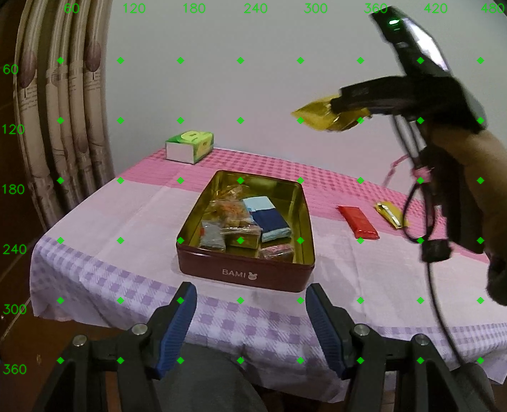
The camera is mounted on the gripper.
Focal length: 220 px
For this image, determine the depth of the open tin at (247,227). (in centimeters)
32.2 cm
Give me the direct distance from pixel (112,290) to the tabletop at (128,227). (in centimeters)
13.6 cm
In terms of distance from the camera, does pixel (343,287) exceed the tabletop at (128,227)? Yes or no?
no
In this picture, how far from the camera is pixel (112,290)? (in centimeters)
22.6 cm
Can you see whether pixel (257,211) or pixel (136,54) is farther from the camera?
pixel (136,54)
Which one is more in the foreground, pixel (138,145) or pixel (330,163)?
pixel (330,163)
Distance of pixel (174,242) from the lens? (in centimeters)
32.3 cm
